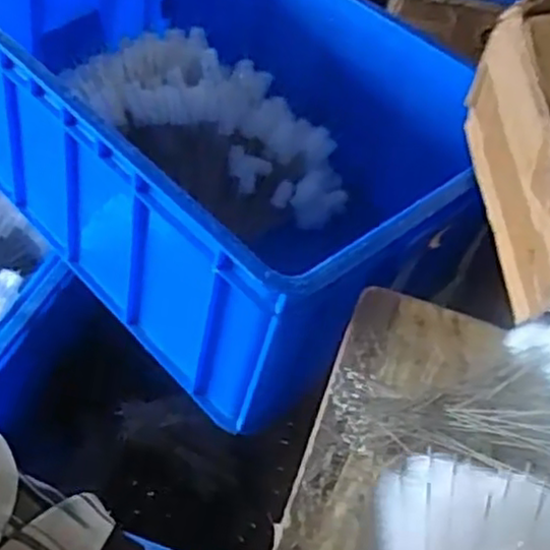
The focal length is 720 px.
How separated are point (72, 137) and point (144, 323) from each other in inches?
8.31

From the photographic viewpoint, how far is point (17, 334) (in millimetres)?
774

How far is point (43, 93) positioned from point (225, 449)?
0.432 meters

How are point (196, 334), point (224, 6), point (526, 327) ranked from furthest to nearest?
1. point (224, 6)
2. point (196, 334)
3. point (526, 327)

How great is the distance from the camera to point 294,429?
0.782 metres

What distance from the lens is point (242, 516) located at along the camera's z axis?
0.749 m

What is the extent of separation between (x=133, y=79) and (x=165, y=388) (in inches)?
14.21

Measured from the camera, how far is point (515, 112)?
55.2 cm

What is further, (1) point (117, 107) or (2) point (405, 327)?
(1) point (117, 107)

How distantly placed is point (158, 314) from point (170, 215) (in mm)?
178

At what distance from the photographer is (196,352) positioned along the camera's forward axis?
73.3cm

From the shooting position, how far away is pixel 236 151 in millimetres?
876

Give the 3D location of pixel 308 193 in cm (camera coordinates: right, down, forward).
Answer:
(4.0, -10.1, 90.3)

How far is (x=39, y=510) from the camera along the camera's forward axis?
1.170 ft

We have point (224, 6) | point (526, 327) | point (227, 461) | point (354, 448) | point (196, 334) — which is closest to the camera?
point (354, 448)

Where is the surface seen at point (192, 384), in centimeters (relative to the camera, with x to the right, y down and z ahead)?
(-8.6, 11.4, 74.3)

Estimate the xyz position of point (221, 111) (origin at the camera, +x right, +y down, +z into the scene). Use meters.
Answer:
(-0.065, -0.196, 0.858)

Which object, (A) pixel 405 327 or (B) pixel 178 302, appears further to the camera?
(B) pixel 178 302

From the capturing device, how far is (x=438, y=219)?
0.643m

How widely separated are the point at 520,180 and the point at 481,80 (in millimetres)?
133

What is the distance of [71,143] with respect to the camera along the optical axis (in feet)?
2.285

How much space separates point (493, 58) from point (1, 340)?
56.8 centimetres

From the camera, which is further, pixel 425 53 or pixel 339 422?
pixel 425 53
